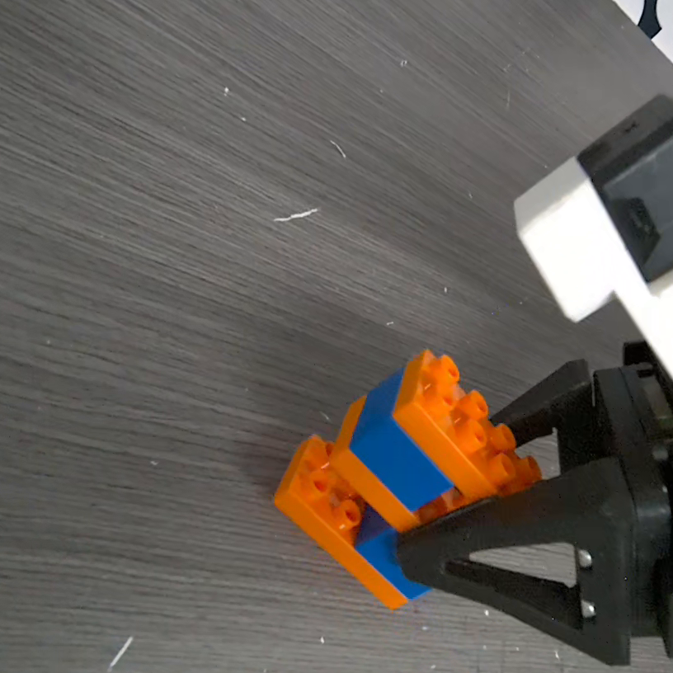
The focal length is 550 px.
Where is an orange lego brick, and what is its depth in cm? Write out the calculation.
Position in the image: (440, 415)
Endpoints: (407, 369), (502, 486)
Size in the image = √((502 − 407)² + (486 − 369)²) = 151 px
True size ≈ 4.6 cm
Depth = focal length × true size / size in the image = 550 × 4.6 / 151 = 16.8 cm
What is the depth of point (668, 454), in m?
0.163
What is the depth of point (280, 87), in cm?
26.4
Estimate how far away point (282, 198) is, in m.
0.252
